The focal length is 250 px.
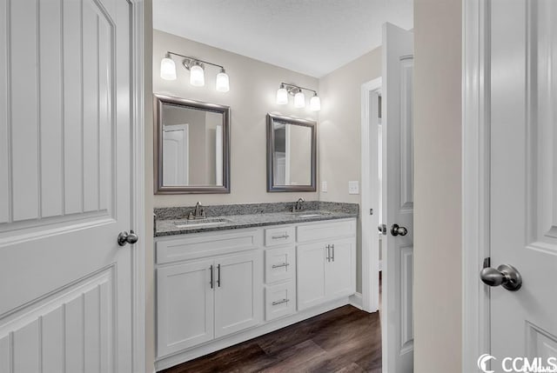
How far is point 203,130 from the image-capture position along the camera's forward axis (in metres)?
2.26

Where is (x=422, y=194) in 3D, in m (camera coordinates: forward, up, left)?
(1.02, -0.03, -0.58)

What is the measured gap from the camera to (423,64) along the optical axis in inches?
39.6

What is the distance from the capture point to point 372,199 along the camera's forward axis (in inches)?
95.0

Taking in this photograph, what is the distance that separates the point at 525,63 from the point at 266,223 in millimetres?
1617

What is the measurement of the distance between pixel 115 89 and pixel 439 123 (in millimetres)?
1283

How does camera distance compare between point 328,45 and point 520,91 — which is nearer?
point 520,91

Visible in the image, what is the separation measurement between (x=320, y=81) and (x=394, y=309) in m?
2.47

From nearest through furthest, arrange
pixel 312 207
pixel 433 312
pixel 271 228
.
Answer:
pixel 433 312, pixel 271 228, pixel 312 207

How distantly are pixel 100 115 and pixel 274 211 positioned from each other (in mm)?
1885

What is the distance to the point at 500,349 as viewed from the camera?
0.68 metres

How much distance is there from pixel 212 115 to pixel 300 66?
1.12 m

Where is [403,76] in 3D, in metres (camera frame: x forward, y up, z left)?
(1.46, 0.63, -0.72)

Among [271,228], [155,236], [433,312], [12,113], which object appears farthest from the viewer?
[271,228]

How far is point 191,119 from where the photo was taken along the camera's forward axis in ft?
7.22

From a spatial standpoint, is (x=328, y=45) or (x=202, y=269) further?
(x=328, y=45)

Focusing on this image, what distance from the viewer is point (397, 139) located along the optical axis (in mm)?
1446

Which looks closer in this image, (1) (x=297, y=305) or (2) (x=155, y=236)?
(2) (x=155, y=236)

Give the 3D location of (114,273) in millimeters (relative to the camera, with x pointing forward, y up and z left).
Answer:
(1043, -359, 676)

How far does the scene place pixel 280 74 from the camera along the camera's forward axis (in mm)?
2684

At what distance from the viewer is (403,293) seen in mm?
1445

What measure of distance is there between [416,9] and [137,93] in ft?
4.16

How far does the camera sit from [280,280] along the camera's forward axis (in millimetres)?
2025
